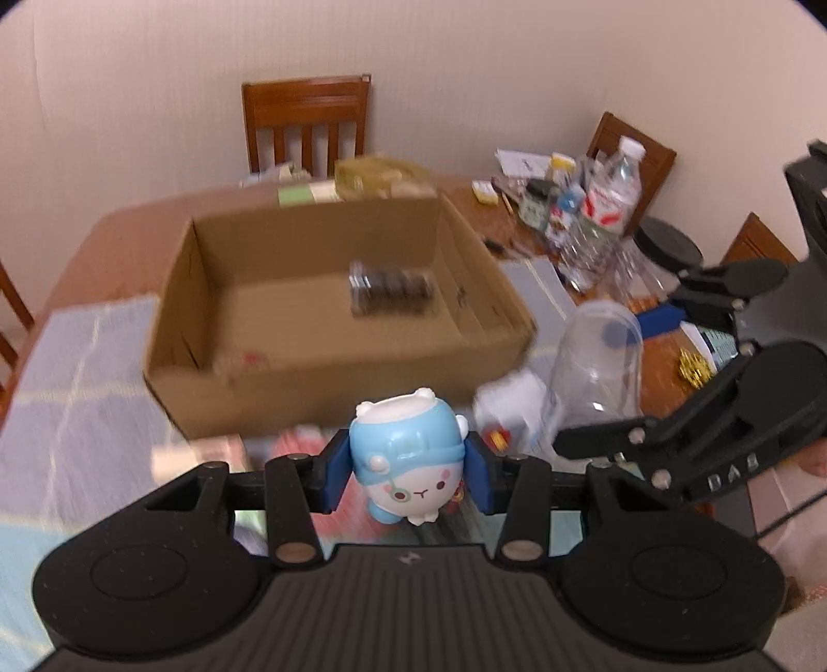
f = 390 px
Which of these is closer to the viewer: the counter at column 93, row 352 or the toy at column 407, row 461?
A) the counter
B) the toy
B) the toy
Planning a pinch grasp on the toy at column 407, row 461: how wide is it?
A) 6.6 cm
B) 4.0 cm
B) 4.0 cm
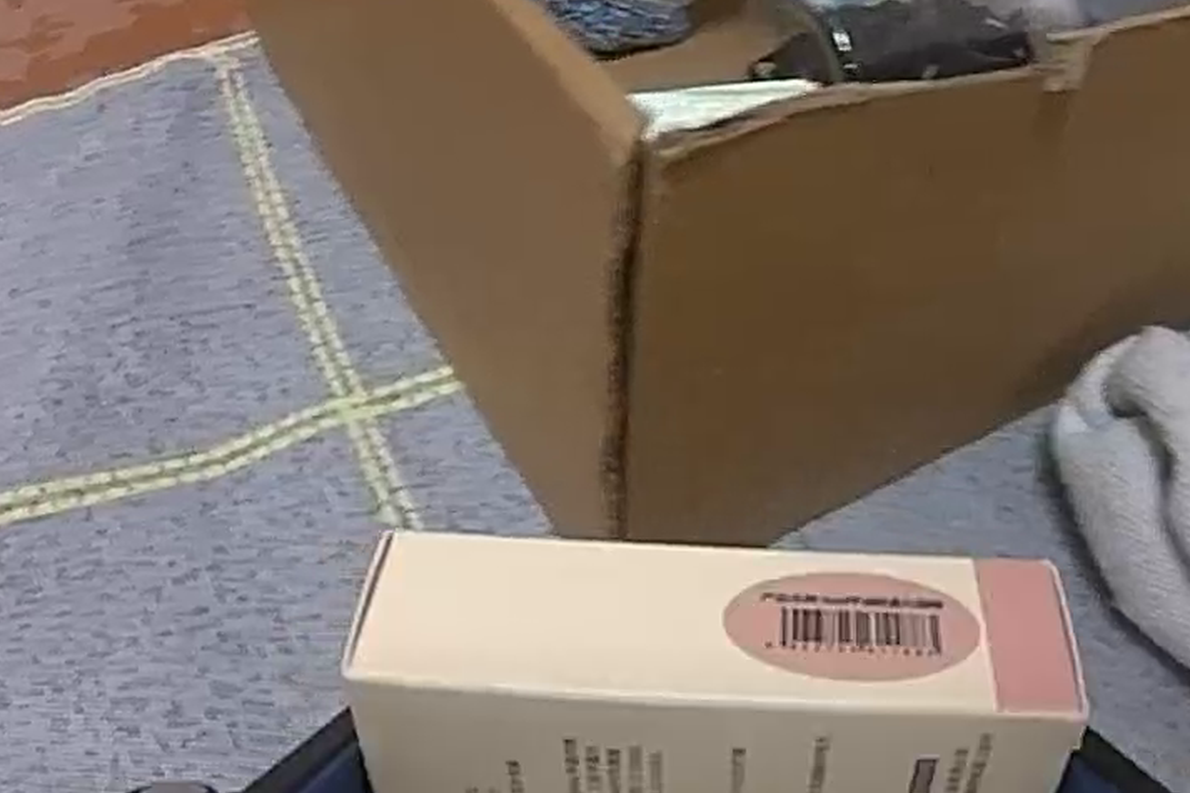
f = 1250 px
Which of these is closer to the viewer: the pink barcode label at column 855, row 630 or the open brown cardboard box at column 875, row 247?
A) the open brown cardboard box
B) the pink barcode label
B) the pink barcode label
